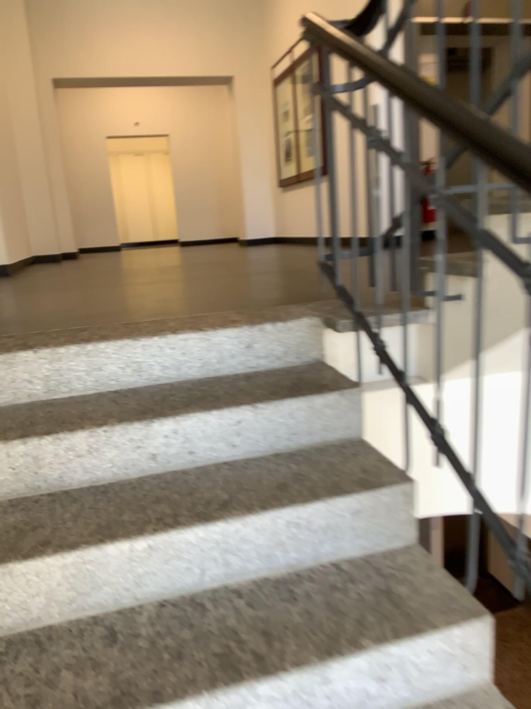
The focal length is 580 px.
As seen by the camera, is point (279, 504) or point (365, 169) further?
point (365, 169)

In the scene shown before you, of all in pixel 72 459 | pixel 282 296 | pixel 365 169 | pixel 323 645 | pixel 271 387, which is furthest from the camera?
pixel 282 296

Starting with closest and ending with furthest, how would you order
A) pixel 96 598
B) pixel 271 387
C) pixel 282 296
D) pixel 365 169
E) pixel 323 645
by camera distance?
1. pixel 323 645
2. pixel 96 598
3. pixel 271 387
4. pixel 365 169
5. pixel 282 296

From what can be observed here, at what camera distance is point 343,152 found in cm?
189

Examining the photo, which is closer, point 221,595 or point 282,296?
point 221,595

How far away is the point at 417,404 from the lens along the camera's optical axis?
145cm

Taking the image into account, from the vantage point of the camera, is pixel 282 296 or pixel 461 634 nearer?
pixel 461 634

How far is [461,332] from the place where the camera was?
5.91 ft

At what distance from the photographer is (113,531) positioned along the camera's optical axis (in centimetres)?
128

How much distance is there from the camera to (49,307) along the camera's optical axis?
8.20 feet

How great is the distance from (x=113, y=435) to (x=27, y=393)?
39 centimetres

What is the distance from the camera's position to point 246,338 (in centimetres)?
187

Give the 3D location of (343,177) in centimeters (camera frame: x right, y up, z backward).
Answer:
(25, 54, -185)

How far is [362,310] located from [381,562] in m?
0.76

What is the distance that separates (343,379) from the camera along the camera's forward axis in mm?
1799

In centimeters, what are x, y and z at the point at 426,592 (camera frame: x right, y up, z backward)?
(35, -53, -126)

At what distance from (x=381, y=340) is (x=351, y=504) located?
27.8 inches

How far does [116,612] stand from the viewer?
50.2 inches

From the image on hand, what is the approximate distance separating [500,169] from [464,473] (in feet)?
2.14

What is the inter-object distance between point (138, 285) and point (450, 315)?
1795 mm

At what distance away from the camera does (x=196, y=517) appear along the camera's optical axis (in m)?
1.32

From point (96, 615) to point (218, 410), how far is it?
565 millimetres

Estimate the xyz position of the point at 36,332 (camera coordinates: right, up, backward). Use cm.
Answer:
(-76, 5, -195)
